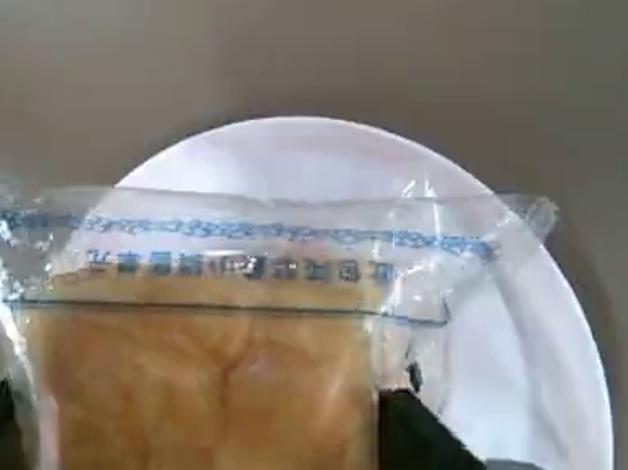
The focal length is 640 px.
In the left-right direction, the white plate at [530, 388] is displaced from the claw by 9.0 centimetres to the right.
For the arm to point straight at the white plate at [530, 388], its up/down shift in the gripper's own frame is 1.5 centimetres down.
